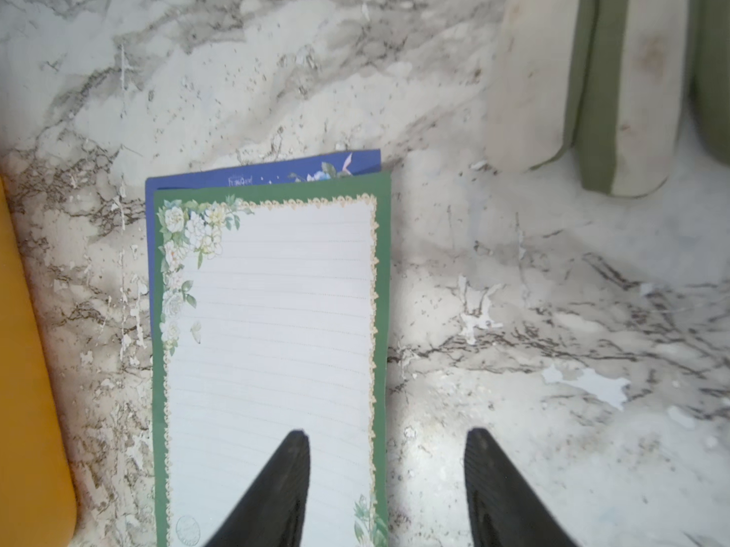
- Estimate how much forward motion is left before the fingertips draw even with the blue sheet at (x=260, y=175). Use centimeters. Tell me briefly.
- Looks like 13.7 cm.
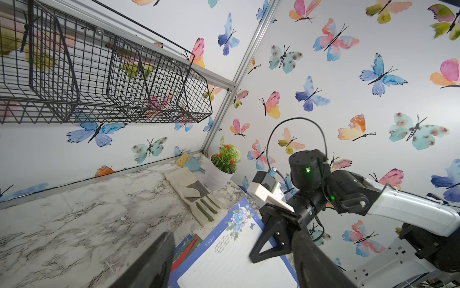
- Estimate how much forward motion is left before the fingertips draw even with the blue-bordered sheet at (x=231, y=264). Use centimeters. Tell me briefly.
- Looks like 8.6 cm.
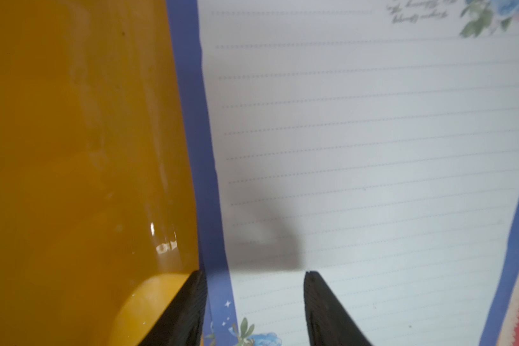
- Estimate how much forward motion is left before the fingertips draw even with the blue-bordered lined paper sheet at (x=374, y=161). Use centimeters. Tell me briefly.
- Looks like 2.0 cm.
